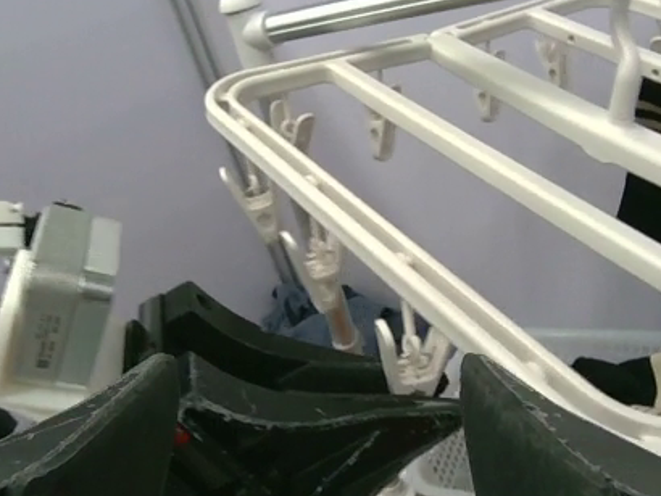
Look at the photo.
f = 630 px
When you look at this picture and think about how far things are from the camera, which would you say is nearer, pixel 13,443 or pixel 448,443?
pixel 13,443
What is the distance between the camera and pixel 365,300? [centimeters]
98.7
how far past pixel 397,440 is pixel 397,485, depth-wise
[centimeters]
45.4
Quick one: depth of pixel 221,53? [centimeters]
99.3
